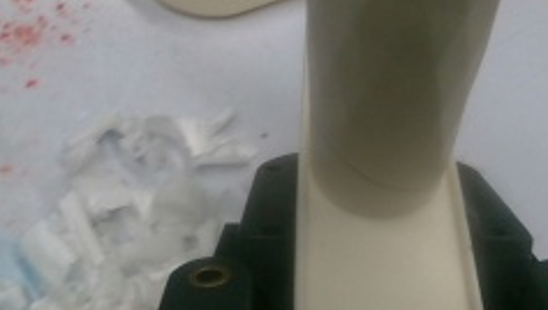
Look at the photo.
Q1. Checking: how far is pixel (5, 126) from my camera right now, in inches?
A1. 7.9

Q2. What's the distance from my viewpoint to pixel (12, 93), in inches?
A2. 8.3

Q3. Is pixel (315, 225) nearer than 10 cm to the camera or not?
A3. Yes.

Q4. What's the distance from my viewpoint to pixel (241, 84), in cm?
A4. 23.6

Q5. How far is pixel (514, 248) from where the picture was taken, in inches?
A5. 3.0

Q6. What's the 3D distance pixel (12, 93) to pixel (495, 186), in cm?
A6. 20.6

